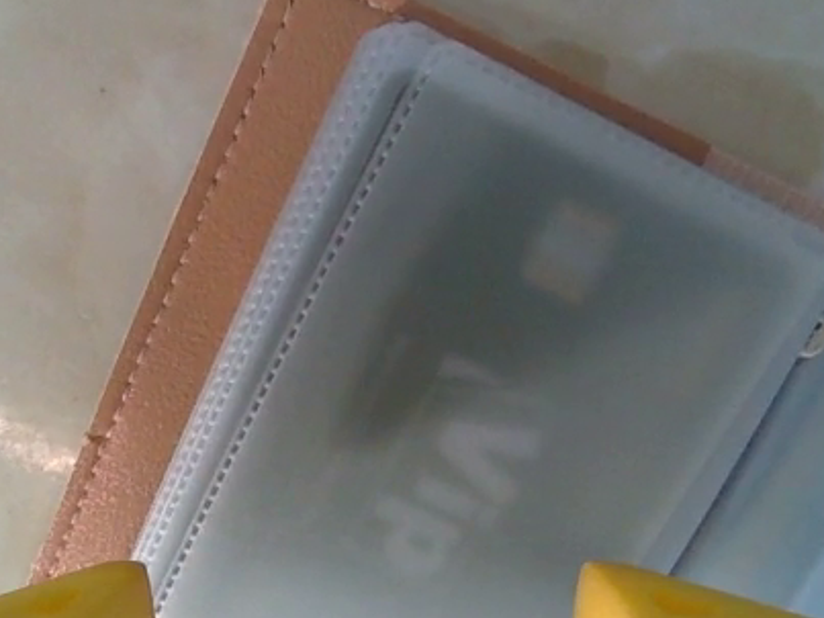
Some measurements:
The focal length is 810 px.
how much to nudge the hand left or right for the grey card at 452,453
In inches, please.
0.4 inches right
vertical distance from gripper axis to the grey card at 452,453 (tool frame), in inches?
0.4 inches up
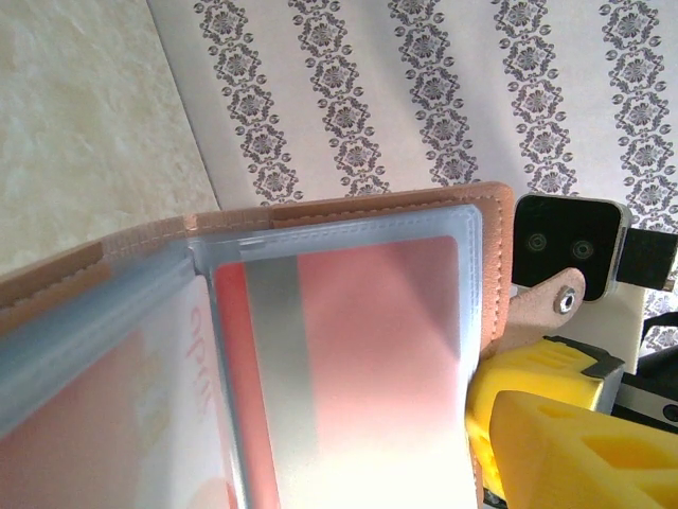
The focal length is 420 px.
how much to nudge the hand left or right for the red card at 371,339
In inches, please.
0.3 inches right
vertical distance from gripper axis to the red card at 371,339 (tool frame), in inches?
0.5 inches up
